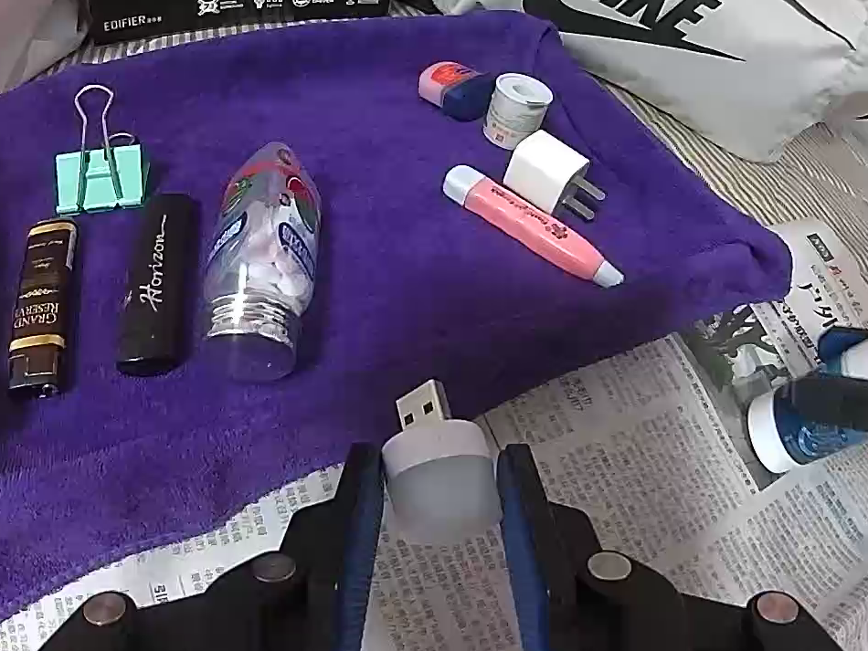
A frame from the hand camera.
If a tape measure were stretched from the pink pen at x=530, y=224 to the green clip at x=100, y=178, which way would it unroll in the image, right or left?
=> left
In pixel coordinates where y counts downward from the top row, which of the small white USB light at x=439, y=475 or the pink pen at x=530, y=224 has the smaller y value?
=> the pink pen
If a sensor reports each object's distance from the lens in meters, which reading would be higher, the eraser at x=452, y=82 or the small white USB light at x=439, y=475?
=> the eraser
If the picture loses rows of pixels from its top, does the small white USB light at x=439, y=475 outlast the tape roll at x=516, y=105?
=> yes
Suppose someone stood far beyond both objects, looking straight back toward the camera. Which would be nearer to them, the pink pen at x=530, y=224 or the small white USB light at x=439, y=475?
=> the pink pen
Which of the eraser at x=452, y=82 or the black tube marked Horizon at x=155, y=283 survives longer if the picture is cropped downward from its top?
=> the black tube marked Horizon
